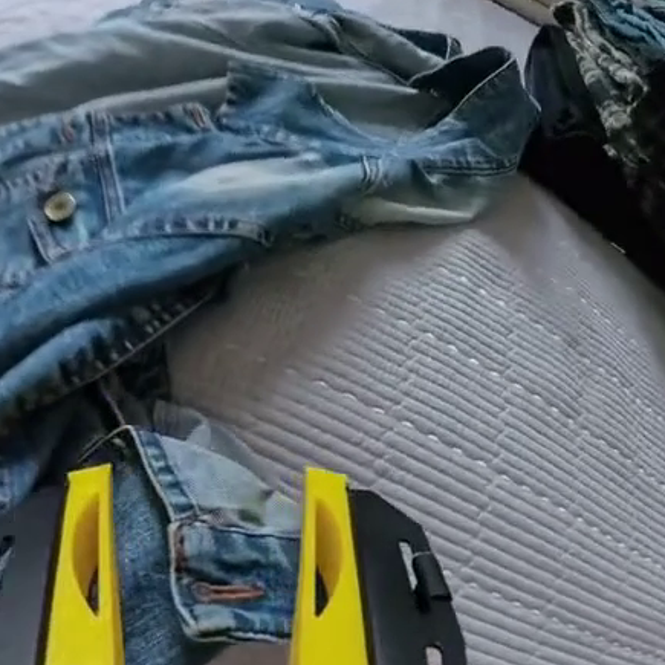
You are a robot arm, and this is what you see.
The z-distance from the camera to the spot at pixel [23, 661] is 0.041 metres.
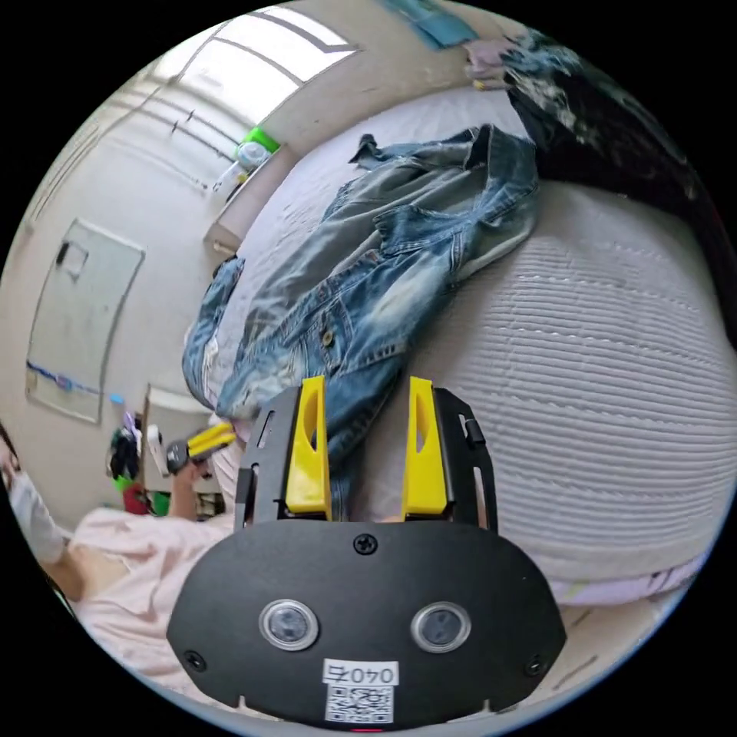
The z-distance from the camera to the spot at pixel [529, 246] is 0.185 metres.
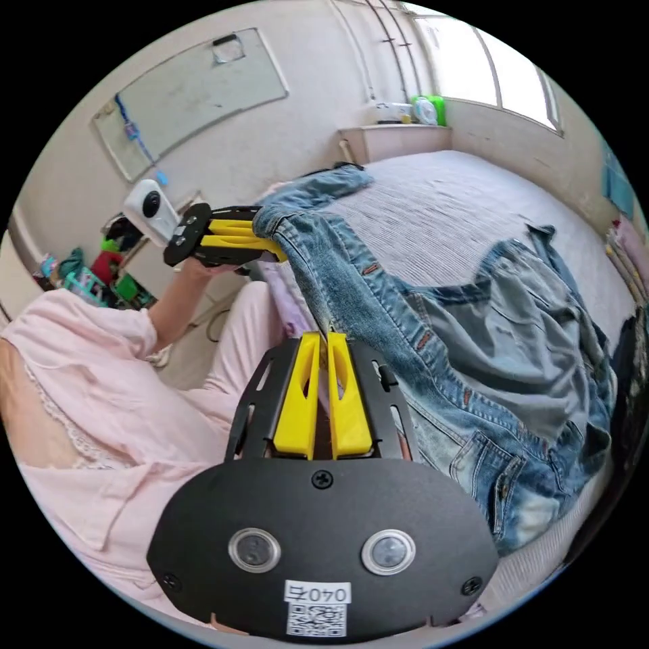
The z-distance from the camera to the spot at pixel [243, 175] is 1.020 metres.
